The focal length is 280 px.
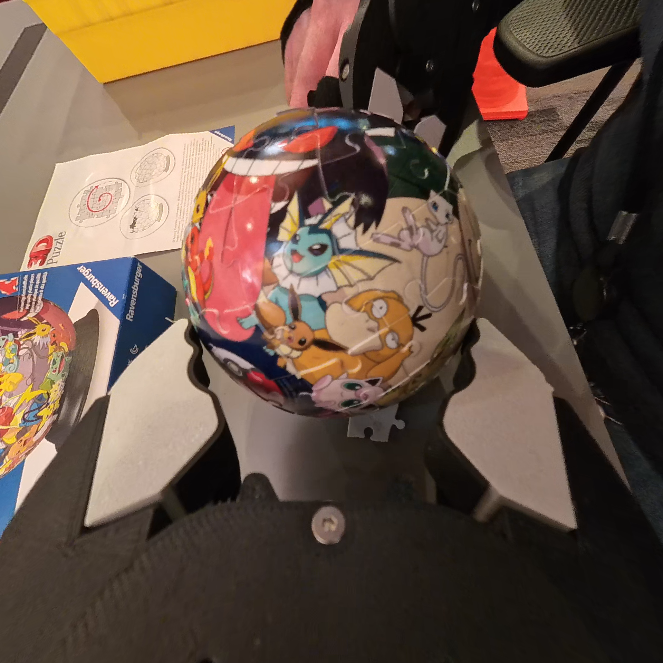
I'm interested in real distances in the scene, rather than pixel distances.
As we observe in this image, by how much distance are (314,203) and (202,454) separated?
6.8 cm

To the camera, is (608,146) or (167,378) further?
(608,146)

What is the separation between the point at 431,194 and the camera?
8.1cm

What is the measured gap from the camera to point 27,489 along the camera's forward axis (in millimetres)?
142

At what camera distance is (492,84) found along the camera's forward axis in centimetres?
109.4

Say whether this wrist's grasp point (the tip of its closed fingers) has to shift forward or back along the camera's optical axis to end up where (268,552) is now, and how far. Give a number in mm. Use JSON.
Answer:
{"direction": "back", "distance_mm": 97}

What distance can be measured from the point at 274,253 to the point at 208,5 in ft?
1.380

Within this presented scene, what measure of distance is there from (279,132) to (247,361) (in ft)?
0.232

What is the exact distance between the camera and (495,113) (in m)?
1.135

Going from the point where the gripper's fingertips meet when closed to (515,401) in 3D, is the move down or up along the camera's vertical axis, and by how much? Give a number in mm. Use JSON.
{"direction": "down", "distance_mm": 30}

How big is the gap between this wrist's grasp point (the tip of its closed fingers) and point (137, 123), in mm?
366

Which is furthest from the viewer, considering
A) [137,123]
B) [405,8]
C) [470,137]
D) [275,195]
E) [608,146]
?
[137,123]

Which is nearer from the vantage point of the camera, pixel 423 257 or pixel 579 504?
pixel 579 504

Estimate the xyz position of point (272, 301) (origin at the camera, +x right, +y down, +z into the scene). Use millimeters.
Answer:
(-16, -8, 77)

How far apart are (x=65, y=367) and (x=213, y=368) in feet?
0.266

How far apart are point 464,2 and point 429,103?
0.144ft

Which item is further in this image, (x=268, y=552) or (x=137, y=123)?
(x=137, y=123)

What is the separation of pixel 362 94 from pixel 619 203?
6.19 inches

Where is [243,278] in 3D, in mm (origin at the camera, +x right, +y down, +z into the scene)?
(-25, -15, 78)

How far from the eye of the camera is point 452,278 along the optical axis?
0.084m

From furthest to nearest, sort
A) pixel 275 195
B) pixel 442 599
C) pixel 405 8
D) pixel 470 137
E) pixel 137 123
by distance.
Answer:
1. pixel 137 123
2. pixel 470 137
3. pixel 405 8
4. pixel 275 195
5. pixel 442 599

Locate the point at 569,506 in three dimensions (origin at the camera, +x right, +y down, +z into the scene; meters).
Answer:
(0.047, 0.035, 0.055)

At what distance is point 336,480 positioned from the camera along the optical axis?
0.552 feet

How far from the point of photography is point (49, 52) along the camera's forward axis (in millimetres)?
409

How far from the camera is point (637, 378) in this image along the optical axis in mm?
154

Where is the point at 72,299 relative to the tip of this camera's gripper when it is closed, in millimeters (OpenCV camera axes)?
(-168, -10, 38)

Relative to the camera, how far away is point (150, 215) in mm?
265
